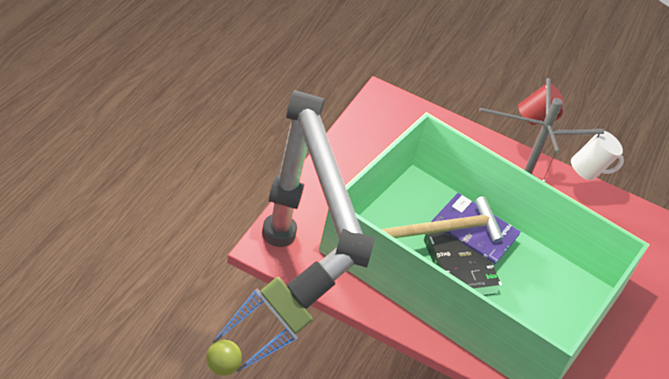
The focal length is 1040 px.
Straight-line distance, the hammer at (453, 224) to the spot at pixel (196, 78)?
5.3 ft

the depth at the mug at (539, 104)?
8.2 ft

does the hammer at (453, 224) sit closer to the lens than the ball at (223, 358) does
nope

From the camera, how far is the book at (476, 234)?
7.9 ft

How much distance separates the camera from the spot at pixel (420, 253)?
7.9 ft

